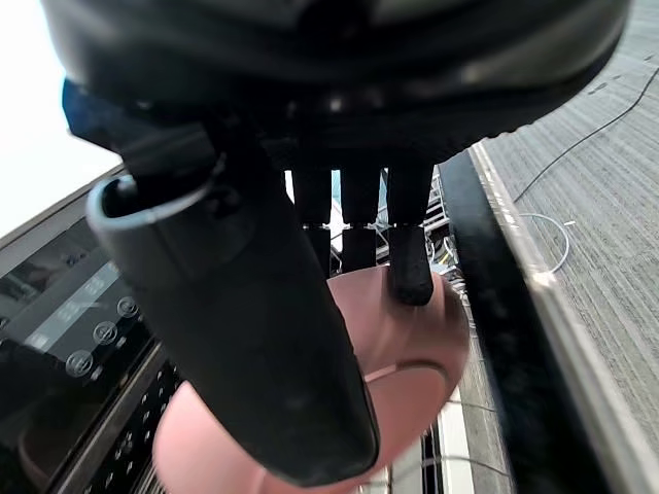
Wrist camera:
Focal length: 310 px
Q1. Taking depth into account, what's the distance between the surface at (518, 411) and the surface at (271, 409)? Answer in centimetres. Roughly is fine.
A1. 7

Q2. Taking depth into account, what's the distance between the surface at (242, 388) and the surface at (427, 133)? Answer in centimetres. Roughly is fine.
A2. 6

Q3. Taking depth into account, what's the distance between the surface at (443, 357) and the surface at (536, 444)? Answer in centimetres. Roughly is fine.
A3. 3

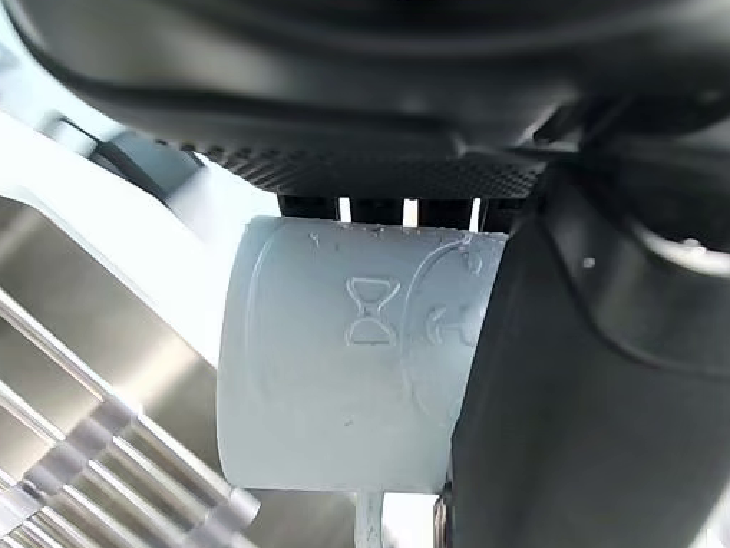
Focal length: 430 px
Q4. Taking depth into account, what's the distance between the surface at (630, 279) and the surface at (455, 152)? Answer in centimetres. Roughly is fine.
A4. 3

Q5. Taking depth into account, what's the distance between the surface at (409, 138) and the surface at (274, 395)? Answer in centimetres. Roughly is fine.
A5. 6

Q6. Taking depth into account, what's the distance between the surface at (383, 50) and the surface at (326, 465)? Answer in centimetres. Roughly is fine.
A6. 7

